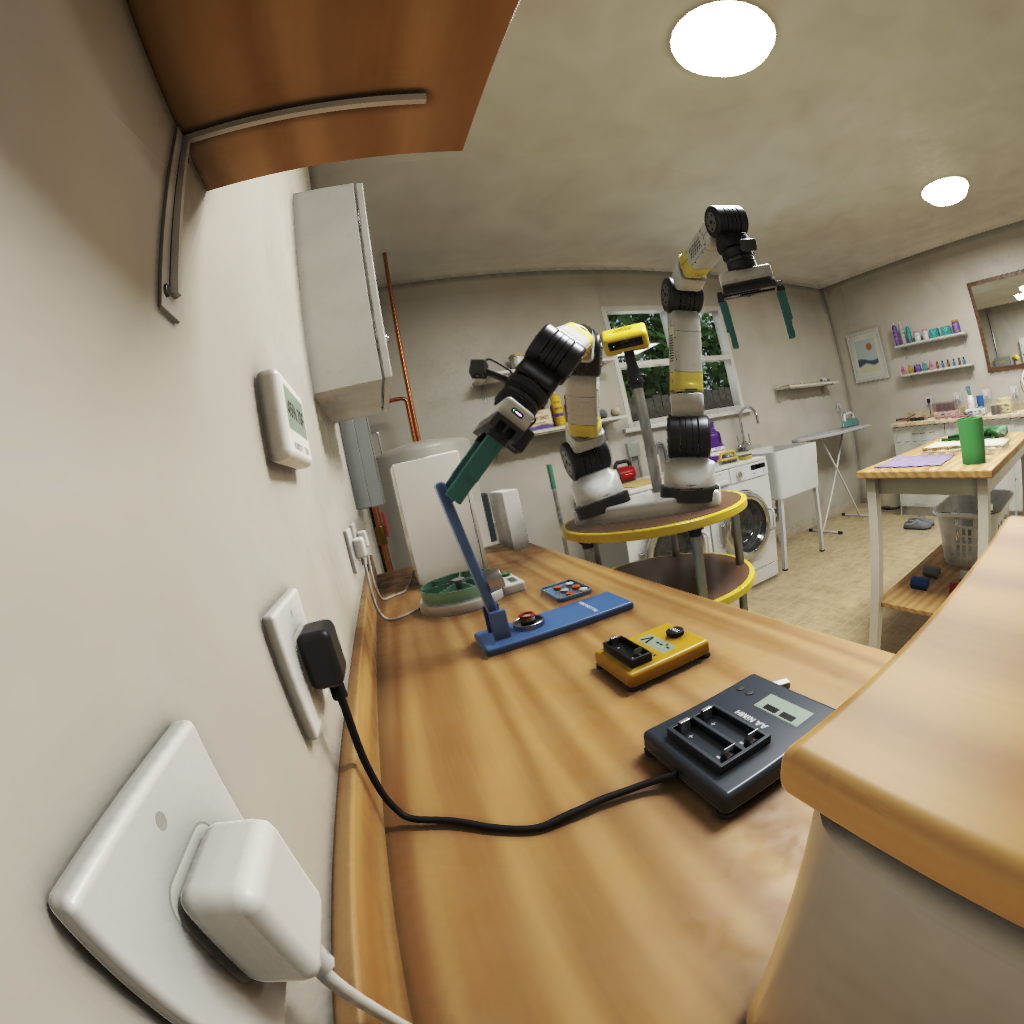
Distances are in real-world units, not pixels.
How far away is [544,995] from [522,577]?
895 mm

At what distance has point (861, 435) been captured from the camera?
3.80 meters

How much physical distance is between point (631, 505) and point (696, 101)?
1.63m

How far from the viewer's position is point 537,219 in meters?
2.08

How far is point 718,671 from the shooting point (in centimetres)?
42.8

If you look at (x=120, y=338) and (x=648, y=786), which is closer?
(x=120, y=338)

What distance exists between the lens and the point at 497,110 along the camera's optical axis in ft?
3.84

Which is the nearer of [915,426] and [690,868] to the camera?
[690,868]

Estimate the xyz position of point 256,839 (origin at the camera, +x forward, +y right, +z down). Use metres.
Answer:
(0.080, -0.064, 0.082)

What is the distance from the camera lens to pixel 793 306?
3.58m

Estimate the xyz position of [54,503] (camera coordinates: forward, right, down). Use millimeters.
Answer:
(72, -115, -2)

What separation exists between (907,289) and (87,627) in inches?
202.33

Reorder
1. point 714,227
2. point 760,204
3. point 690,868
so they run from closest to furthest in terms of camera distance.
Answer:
point 690,868 → point 714,227 → point 760,204

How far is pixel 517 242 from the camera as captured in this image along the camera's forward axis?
2.33m

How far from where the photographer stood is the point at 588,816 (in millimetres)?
274

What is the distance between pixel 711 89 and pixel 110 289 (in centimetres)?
200.2

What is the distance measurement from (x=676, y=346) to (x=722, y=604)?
763 millimetres

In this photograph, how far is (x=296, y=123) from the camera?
17.3 centimetres

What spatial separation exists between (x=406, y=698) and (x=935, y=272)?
16.349ft

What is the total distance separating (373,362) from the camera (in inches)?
30.54

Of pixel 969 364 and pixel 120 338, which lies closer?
pixel 120 338

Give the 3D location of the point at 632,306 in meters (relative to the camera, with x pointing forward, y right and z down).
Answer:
(3.026, 0.888, -1.514)

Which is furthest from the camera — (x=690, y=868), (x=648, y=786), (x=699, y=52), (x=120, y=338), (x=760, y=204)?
(x=760, y=204)
